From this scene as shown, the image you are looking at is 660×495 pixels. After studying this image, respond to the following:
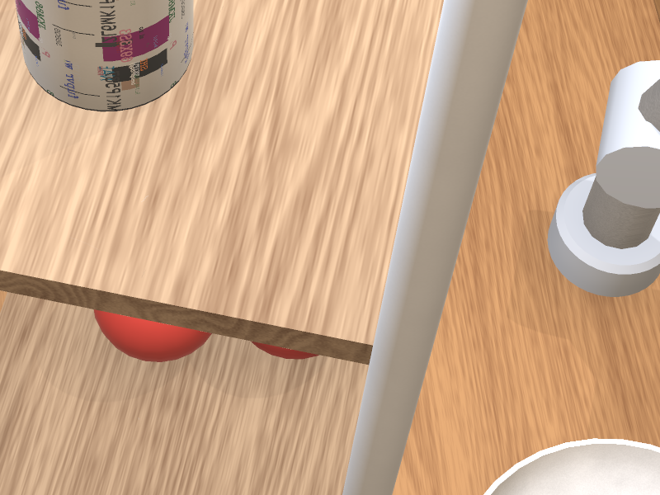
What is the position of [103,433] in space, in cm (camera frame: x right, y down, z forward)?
(-12.7, 10.4, 87.5)

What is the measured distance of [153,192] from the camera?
58.0 cm

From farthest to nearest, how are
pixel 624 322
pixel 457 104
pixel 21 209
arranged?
pixel 624 322 > pixel 21 209 > pixel 457 104

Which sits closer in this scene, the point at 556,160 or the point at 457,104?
the point at 457,104

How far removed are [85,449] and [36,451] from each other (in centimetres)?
2.7

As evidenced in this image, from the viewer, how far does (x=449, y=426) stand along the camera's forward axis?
2.985 ft

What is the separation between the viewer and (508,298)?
0.96 meters

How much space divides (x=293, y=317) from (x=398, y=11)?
0.15 metres

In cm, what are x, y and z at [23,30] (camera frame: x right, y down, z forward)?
(-11.3, -8.0, 57.8)

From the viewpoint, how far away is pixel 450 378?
3.040 feet

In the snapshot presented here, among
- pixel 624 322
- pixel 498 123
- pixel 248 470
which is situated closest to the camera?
pixel 248 470

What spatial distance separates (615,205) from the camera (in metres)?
0.91

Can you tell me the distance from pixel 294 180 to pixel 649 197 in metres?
0.35

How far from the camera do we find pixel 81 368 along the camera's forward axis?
895 millimetres

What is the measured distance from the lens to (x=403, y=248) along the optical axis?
0.48 m

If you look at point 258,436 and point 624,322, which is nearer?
point 258,436

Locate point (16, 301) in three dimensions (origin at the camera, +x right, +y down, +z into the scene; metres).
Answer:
(-0.183, 0.032, 0.915)

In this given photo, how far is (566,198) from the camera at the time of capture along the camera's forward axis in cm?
95.9

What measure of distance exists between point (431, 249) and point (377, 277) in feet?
0.31

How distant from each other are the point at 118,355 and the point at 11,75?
0.32 m

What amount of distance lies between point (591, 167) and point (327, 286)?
48.7cm

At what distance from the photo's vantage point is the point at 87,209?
0.57 m

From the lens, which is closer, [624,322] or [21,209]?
[21,209]
